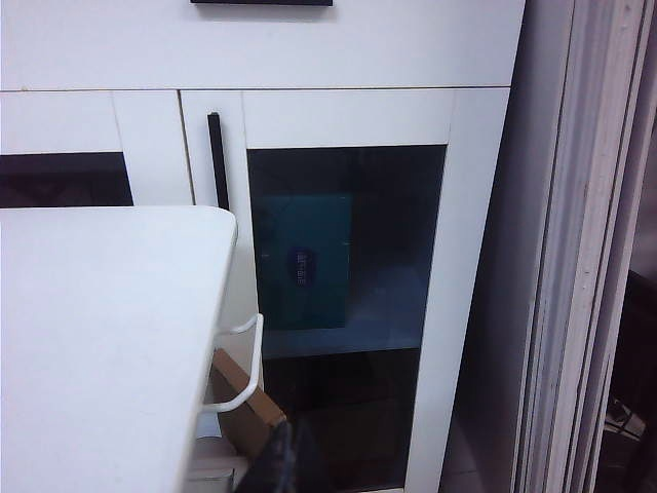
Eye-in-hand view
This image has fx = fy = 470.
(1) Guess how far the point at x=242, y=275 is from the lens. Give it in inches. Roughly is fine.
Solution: It's 25 in away.
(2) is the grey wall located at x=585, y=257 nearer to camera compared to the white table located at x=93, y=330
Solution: no
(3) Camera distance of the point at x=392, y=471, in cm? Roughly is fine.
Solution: 94 cm, roughly.
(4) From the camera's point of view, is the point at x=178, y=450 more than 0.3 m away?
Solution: no
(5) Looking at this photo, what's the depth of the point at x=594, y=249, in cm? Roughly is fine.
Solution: I'd say 54 cm.
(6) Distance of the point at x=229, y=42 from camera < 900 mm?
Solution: yes
